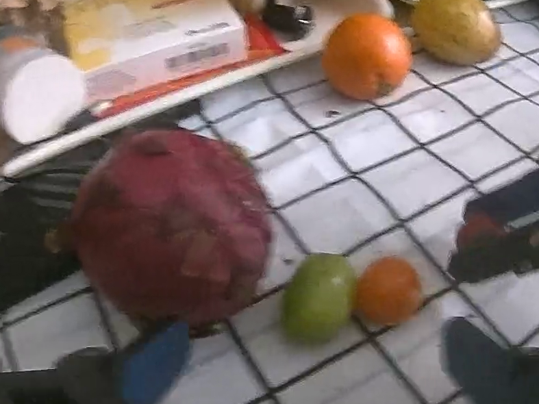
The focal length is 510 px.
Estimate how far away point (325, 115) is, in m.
0.296
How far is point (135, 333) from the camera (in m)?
0.201
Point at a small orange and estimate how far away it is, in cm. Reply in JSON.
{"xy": [390, 290], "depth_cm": 19.6}
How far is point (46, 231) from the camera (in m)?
0.222
